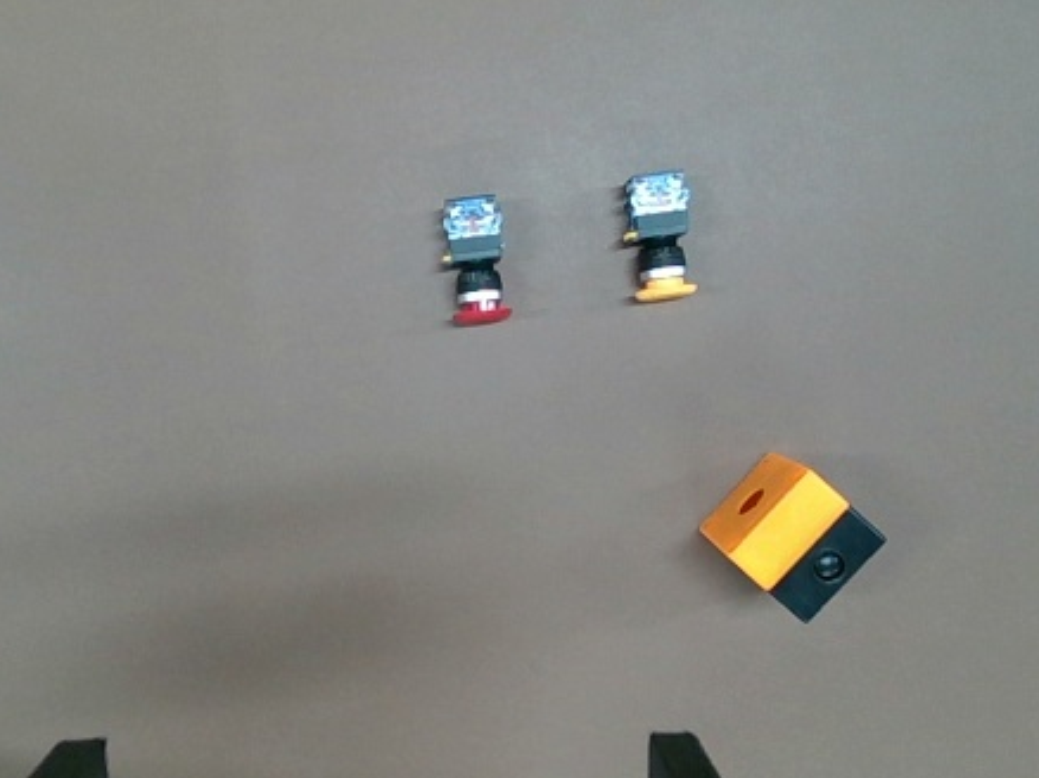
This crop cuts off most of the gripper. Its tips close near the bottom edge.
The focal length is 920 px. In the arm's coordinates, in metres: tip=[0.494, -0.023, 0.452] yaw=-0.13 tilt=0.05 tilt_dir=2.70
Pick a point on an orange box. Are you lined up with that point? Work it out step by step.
Orange box: pixel (788, 534)
Going straight down, the gripper lands at: (453, 439)
Offset right in the image ~ 0.200 m
Offset up in the image ~ -0.050 m
Image right, in the arm's axes = (cos(yaw), sin(yaw)) = (cos(-0.13), sin(-0.13)) = (0.992, -0.130)
Image up, in the arm's axes = (-sin(yaw), cos(yaw)) = (0.130, 0.992)
Move = offset right * image right + offset up * image up = 0.200 * (0.992, -0.130) + (-0.050) * (0.130, 0.992) = (0.192, -0.076) m
Goal = tip + move = (0.494, -0.023) + (0.192, -0.076) = (0.686, -0.099) m
Distance to move = sqrt(0.192**2 + (-0.076)**2) = 0.206 m
Lined up (within 0.02 m)? 0.206 >= 0.02, so no
